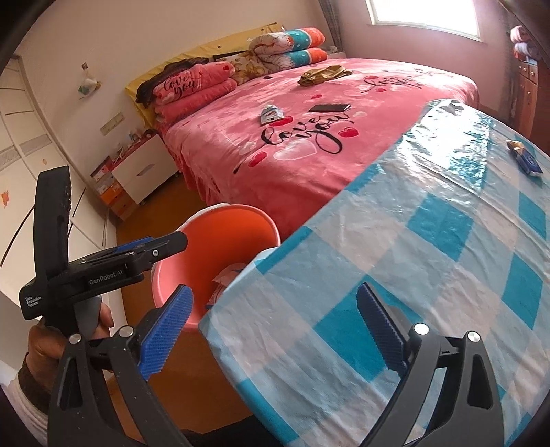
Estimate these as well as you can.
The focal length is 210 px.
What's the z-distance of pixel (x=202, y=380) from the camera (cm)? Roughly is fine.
roughly 68 centimetres
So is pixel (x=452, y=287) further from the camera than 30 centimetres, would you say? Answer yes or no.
no
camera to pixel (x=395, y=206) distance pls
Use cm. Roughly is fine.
roughly 17 centimetres
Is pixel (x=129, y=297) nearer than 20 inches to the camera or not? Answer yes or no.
no
